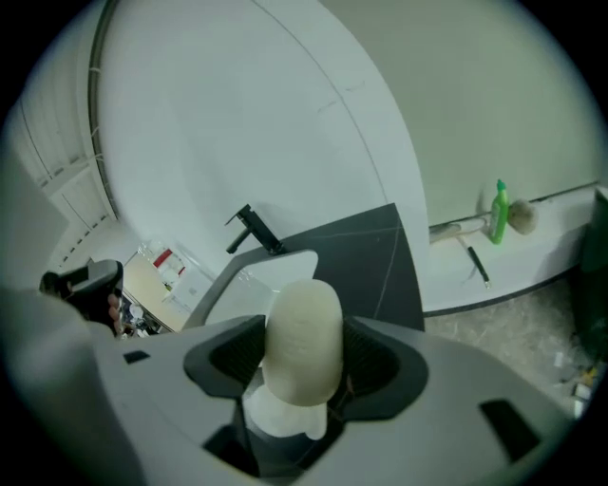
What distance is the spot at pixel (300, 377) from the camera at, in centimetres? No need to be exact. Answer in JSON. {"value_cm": 7}
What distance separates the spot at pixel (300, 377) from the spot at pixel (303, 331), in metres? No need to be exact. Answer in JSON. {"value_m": 0.03}
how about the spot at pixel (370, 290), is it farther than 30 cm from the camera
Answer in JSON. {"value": false}
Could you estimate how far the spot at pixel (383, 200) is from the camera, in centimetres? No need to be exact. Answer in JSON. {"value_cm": 32}
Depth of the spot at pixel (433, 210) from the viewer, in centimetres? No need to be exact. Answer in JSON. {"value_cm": 43}
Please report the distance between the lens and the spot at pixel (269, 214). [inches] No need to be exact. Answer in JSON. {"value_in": 18}
